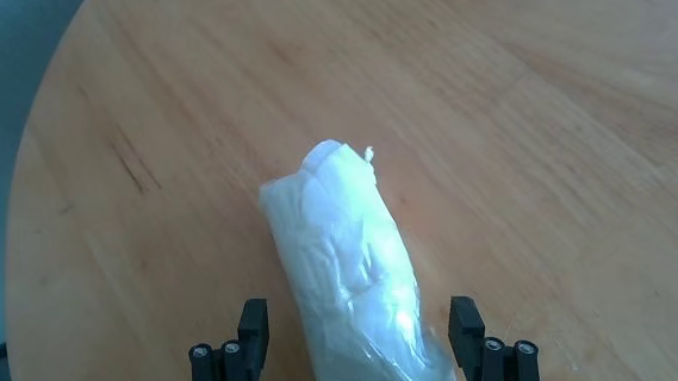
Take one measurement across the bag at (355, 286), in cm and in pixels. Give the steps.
Real size ~ 4.2 cm
Edges: (298, 308), (412, 266)
Apparent size = sqrt((412 - 298)**2 + (308 - 266)**2) = 121 px
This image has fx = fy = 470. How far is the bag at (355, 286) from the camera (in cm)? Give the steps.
Distance = focal length * real size / apparent size = 470 * 4.2 / 121 = 16.3 cm
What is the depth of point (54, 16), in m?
0.41
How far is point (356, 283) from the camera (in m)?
0.15
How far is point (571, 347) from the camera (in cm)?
18.0
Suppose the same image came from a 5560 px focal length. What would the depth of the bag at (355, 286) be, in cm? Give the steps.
Distance = focal length * real size / apparent size = 5560 * 4.2 / 121 = 193.0 cm
